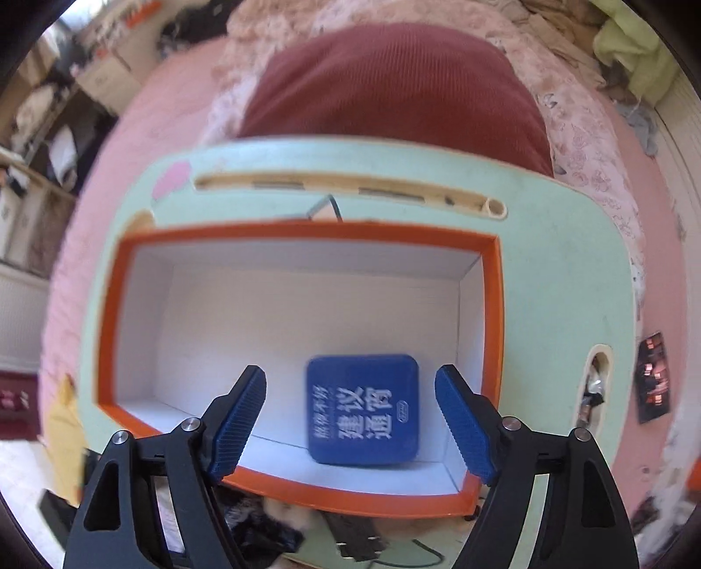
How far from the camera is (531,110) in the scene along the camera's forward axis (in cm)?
15.9

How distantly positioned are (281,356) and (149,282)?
0.413 feet

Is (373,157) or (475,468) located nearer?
(475,468)

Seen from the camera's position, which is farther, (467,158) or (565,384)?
(467,158)

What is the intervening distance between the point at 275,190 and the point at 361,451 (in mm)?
205

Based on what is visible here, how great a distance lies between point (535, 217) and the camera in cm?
17.8

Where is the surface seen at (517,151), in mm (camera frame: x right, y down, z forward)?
(139, -122, 168)

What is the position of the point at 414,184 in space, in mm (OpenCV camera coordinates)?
(51, -89, 195)

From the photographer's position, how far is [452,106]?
0.553ft

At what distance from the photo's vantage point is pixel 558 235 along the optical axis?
172 millimetres

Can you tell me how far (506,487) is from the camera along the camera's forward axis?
4.7 cm

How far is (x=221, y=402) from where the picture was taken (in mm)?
82

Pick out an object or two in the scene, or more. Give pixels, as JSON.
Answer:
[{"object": "blue tin", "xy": [362, 412]}]

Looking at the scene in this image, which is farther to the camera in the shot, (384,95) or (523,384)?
(384,95)

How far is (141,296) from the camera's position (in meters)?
0.17

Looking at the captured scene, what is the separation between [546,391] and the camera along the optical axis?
0.495ft

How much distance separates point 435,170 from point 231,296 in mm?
185

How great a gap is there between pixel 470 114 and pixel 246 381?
239 millimetres
